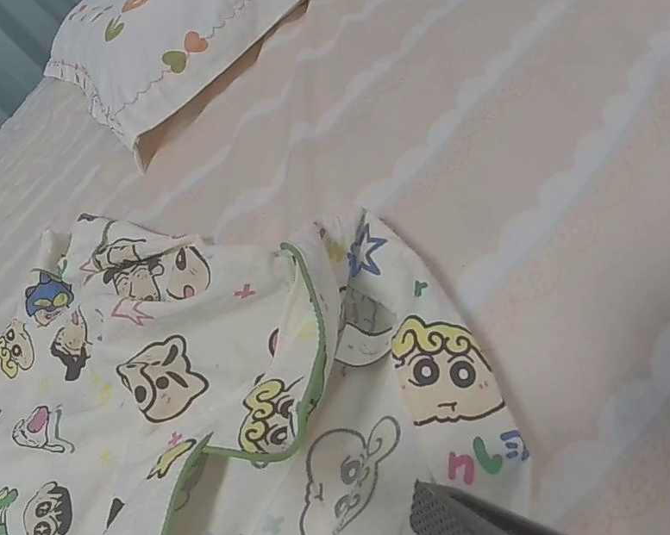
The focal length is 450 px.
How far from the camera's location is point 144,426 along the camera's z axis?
0.186 m

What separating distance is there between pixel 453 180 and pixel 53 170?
48.6cm

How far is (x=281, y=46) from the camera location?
38.3cm

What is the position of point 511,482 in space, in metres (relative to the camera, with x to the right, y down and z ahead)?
(0.055, 0.061, 0.126)

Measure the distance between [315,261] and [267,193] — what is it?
0.110 m

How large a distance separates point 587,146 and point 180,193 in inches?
10.18

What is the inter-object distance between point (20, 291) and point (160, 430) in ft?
0.904

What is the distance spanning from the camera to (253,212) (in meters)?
0.272

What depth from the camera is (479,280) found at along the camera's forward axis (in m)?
0.191

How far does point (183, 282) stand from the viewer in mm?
198

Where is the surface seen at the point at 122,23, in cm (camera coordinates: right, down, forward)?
(-19.1, -24.1, 36.4)

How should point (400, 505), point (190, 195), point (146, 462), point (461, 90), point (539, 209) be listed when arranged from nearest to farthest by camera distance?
1. point (400, 505)
2. point (146, 462)
3. point (539, 209)
4. point (461, 90)
5. point (190, 195)

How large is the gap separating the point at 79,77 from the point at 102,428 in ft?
2.137

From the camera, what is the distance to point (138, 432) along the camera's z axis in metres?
0.187

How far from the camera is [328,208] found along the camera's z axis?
0.248m

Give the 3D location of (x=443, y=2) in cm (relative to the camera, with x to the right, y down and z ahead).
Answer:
(9.2, -19.6, 31.9)

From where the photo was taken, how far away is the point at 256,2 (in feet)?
1.258

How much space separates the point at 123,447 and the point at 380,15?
360 millimetres

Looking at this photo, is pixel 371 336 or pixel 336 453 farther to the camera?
pixel 371 336

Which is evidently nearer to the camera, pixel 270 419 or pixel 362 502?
pixel 362 502

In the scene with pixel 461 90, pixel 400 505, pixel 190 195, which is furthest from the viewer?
pixel 190 195

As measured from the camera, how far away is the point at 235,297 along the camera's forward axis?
18.4 centimetres

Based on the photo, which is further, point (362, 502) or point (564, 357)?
point (564, 357)
